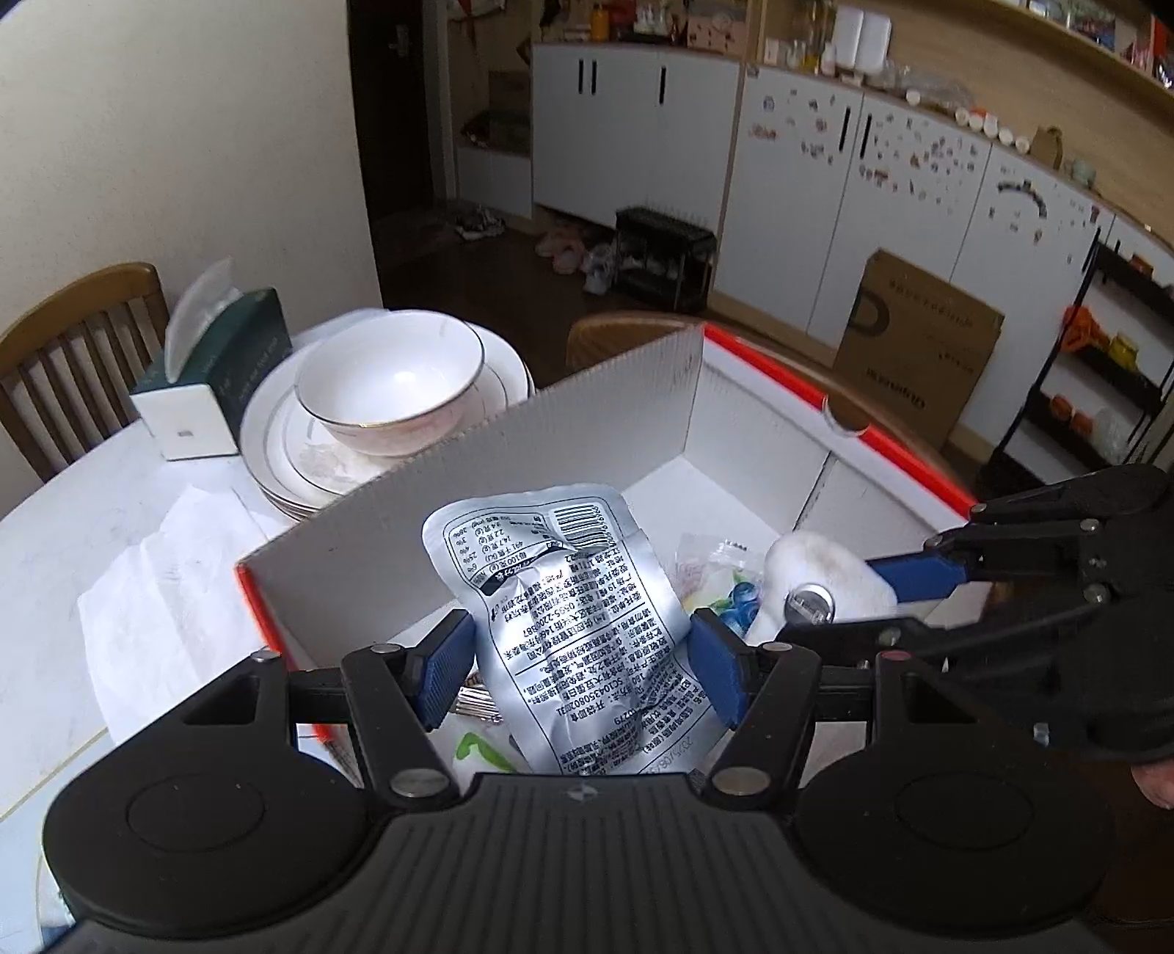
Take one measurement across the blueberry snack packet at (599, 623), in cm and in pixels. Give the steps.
Physical span ≈ 5.9 cm
Edges: (481, 675), (673, 592)
Apparent span = √((673 - 481)² + (675 - 592)²) = 209 px
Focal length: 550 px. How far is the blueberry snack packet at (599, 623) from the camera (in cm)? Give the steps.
Distance from the camera = focal length × physical span / apparent span = 550 × 5.9 / 209 = 15.5 cm
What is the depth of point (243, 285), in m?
0.954
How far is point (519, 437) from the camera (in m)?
0.265
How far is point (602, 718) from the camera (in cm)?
14.0
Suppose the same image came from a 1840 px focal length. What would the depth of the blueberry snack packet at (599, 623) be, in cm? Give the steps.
Distance from the camera = focal length × physical span / apparent span = 1840 × 5.9 / 209 = 51.9 cm
